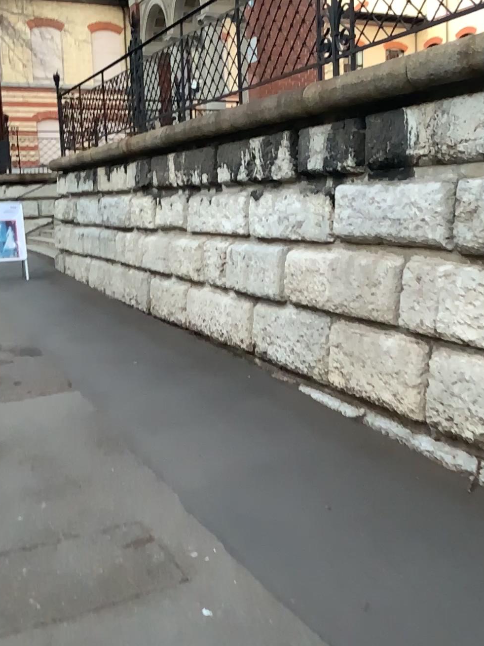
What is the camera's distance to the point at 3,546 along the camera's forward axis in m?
3.24

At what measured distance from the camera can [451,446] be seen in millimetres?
3933

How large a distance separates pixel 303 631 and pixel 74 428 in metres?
2.39

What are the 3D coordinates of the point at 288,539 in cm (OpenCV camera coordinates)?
(19, 87, 322)

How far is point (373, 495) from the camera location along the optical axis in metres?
3.60

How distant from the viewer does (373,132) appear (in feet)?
14.7

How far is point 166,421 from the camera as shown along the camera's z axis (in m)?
4.72

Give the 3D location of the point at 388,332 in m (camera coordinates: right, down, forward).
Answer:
(0.83, 0.05, 4.43)

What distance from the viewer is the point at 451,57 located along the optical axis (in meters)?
3.64

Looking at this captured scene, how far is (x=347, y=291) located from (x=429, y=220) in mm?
873

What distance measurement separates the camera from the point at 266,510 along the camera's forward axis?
351 cm

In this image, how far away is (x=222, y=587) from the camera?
9.41 feet

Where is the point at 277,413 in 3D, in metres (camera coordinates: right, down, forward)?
(0.22, 0.55, 4.88)

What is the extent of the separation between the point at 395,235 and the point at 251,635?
2.45 metres

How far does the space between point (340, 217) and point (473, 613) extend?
271cm

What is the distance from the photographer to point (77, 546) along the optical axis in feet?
10.6
